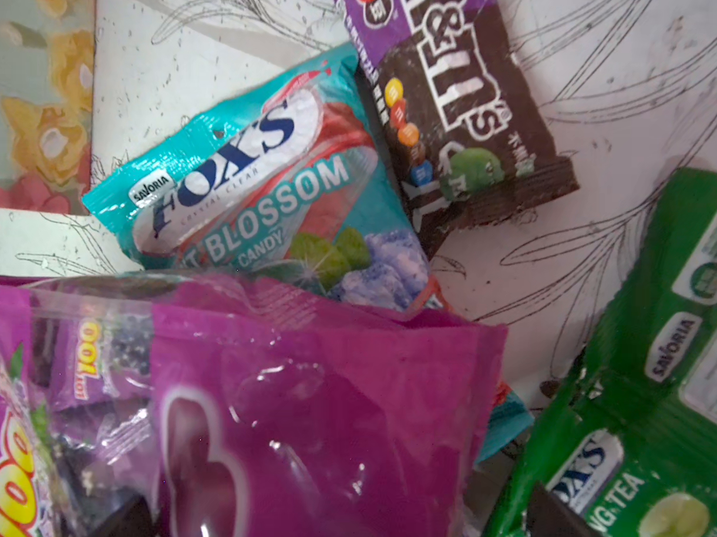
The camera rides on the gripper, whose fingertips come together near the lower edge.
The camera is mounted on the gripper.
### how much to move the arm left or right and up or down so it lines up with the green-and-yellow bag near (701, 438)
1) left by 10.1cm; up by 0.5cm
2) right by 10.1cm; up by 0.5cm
2) right by 10.1cm; up by 0.5cm

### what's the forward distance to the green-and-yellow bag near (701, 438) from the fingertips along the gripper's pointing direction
2.1cm

